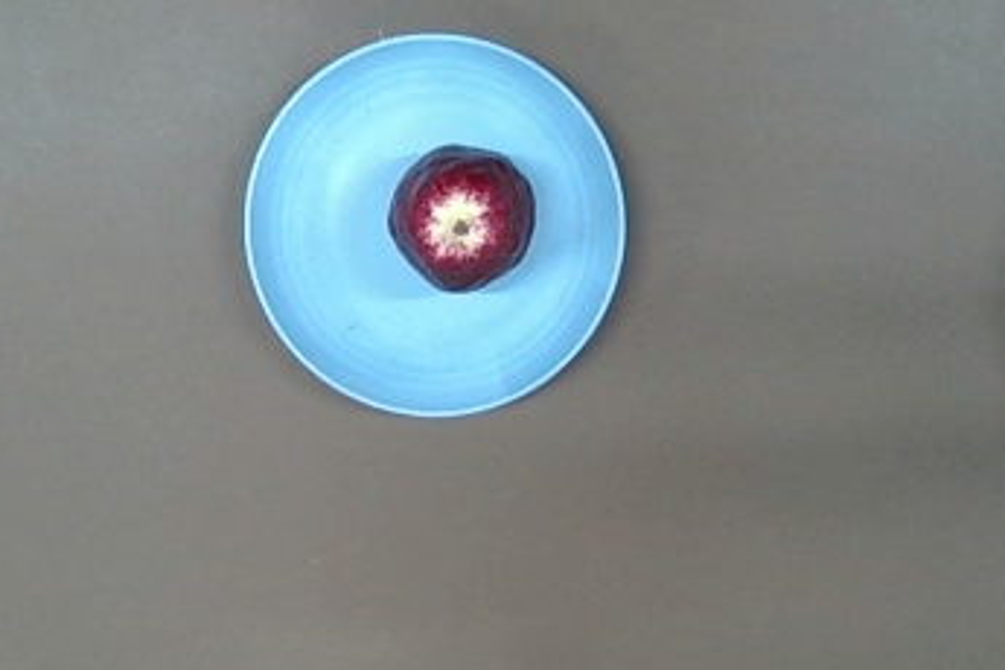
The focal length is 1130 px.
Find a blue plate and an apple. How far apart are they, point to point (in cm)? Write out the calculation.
Blue plate: at (339, 281), depth ~ 61.5 cm
Apple: at (464, 214), depth ~ 52.8 cm
Difference in the image plane ~ 7.2 cm
Depth difference = 61.5 - 52.8 = 8.7 cm
Straight-line distance = sqrt(difference in the image plane**2 + depth difference**2) = sqrt(7.2**2 + 8.7**2) = 11.3 cm
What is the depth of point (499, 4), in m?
0.591
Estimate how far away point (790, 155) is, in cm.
60.0
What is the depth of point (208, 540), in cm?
64.9
